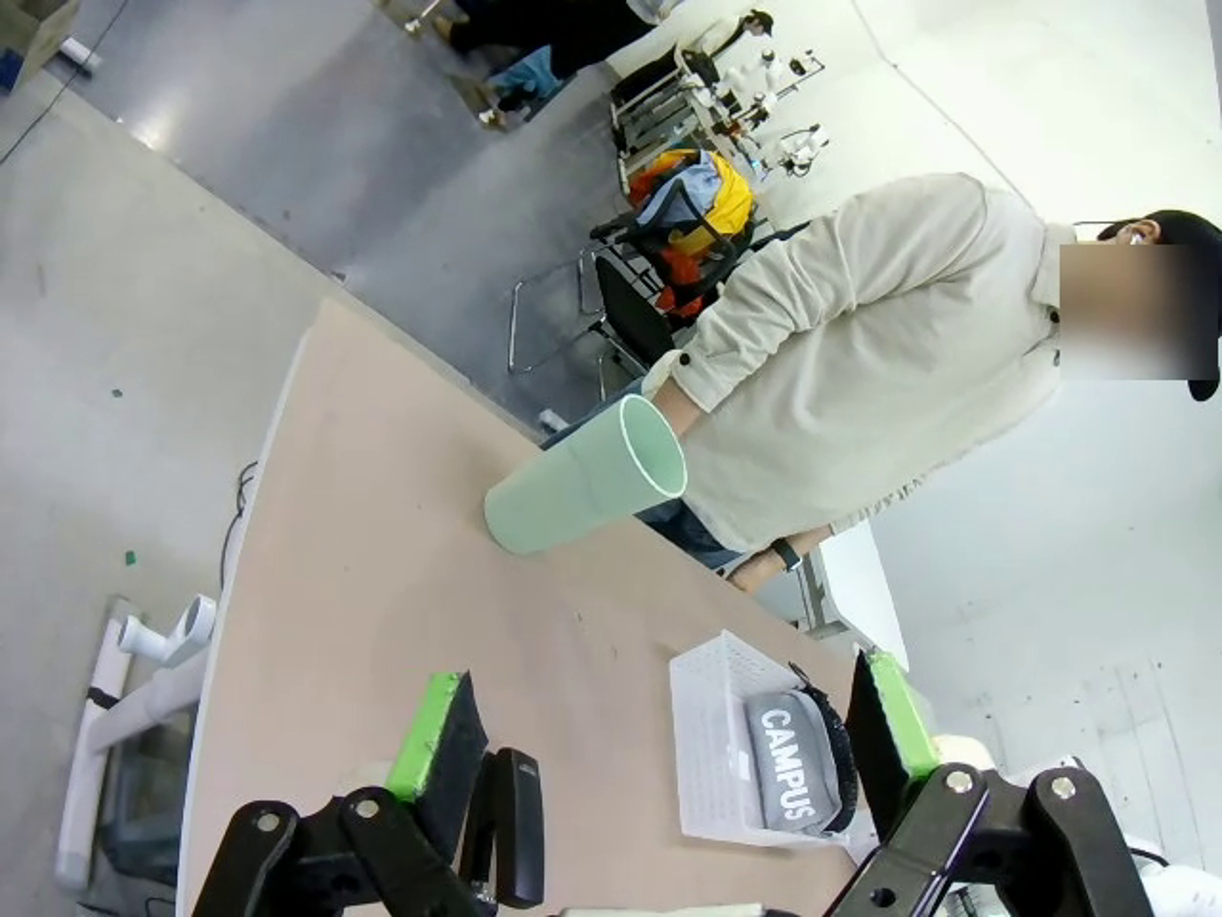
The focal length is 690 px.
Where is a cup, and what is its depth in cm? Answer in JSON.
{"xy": [581, 495], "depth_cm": 53.0}
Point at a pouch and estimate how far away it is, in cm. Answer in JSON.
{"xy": [800, 767], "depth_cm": 77.6}
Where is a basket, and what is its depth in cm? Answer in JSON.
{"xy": [711, 719], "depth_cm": 65.0}
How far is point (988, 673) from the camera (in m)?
3.142
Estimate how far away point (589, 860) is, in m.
0.499
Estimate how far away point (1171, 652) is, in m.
2.476
